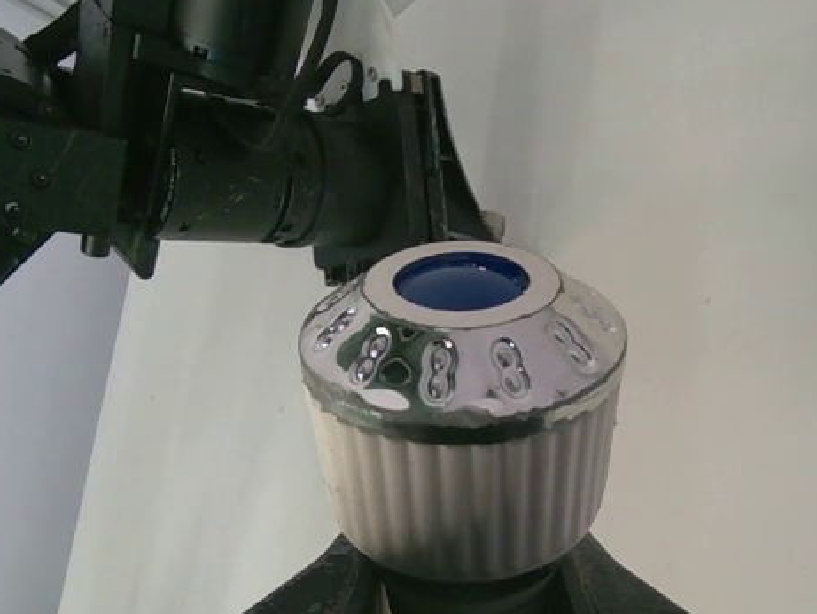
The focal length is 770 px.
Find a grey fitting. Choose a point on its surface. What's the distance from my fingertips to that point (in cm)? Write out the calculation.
Where the fingertips would meet: at (469, 508), depth ~ 14.9 cm
Grey fitting: at (463, 348), depth ~ 8.1 cm
Ahead = object depth - fingertip depth = 8.1 - 14.9 = -6.8 cm
Right of the fingertips ~ 0.0 cm
Down from the fingertips ~ -2.4 cm
Total distance = sqrt(ahead**2 + right**2 + down**2) = sqrt((-6.8)**2 + 0.0**2 + (-2.4)**2) = 7.2 cm
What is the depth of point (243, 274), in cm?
65.8
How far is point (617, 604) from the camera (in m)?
0.092
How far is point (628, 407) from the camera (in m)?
0.375
